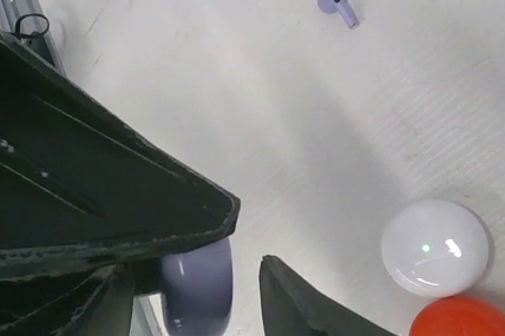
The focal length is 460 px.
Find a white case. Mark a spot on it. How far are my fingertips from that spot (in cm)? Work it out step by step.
Where the fingertips would meet: at (196, 262), depth ~ 14.9 cm
White case: at (433, 246), depth ~ 22.1 cm
Forward = object depth - fingertip depth = 22.1 - 14.9 = 7.2 cm
Right of the fingertips ~ 11.4 cm
Down from the fingertips ~ 0.1 cm
Straight-line distance = sqrt(forward**2 + right**2 + down**2) = sqrt(7.2**2 + 11.4**2 + 0.1**2) = 13.5 cm
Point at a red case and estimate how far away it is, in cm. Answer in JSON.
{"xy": [465, 328], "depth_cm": 21.2}
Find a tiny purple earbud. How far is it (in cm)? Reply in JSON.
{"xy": [338, 5], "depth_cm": 27.5}
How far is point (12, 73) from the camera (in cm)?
12.1
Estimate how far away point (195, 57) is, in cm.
36.7
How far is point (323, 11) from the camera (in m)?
0.288
